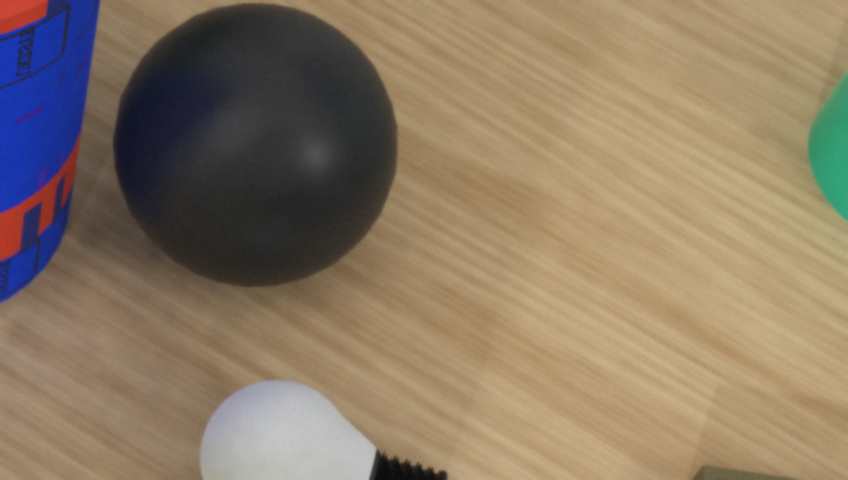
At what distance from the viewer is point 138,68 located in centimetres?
42.3

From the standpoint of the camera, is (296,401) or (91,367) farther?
(91,367)

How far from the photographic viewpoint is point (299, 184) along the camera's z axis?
40.5 centimetres

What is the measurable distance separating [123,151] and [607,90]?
0.157m

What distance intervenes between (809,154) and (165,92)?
0.658 feet

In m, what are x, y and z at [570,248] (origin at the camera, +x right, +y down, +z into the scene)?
(0.038, 0.002, 0.483)

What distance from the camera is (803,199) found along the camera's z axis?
512 millimetres

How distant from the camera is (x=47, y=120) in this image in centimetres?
38.0

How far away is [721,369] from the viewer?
47.2 cm

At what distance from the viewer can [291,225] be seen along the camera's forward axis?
409 mm

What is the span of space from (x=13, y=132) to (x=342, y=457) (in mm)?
98

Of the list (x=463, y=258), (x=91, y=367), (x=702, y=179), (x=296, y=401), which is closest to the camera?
(x=296, y=401)

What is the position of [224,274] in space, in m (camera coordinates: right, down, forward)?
(-0.046, 0.008, 0.422)

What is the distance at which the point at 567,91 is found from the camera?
51.3 cm

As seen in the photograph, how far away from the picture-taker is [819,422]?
1.544 ft

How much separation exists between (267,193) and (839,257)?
0.585 ft

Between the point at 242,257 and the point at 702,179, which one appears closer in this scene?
the point at 242,257

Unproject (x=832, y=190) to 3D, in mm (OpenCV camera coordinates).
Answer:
(113, -14, 511)

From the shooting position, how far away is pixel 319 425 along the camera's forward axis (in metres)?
0.398

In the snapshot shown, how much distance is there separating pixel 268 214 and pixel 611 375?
0.350 feet

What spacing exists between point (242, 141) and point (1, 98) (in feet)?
0.196

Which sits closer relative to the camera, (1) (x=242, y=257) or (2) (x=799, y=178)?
(1) (x=242, y=257)

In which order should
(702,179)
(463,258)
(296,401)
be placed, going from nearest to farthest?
1. (296,401)
2. (463,258)
3. (702,179)
